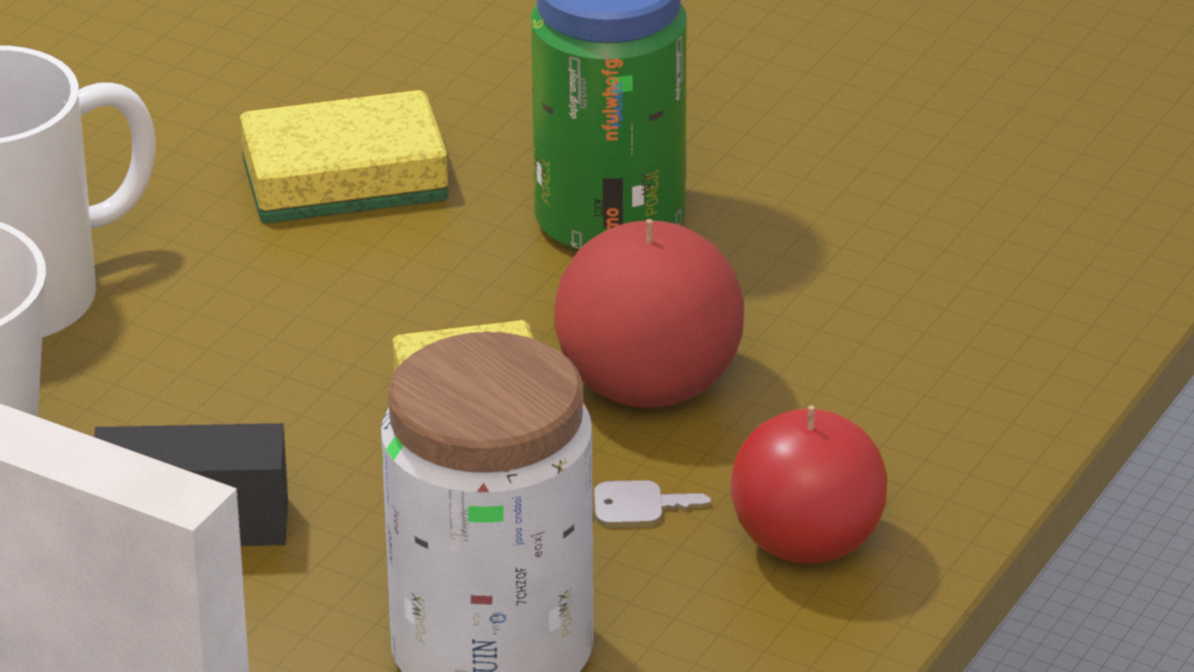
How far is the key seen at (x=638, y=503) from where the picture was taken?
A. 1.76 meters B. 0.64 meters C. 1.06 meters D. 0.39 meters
A

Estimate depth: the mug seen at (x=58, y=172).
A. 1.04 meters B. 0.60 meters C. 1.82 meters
C

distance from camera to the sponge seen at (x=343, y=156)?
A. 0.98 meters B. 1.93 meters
B

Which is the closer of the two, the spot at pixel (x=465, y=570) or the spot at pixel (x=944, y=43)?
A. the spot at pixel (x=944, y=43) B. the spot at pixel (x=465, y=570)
B

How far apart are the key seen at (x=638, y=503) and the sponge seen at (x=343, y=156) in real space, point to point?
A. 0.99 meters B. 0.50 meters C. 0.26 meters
C

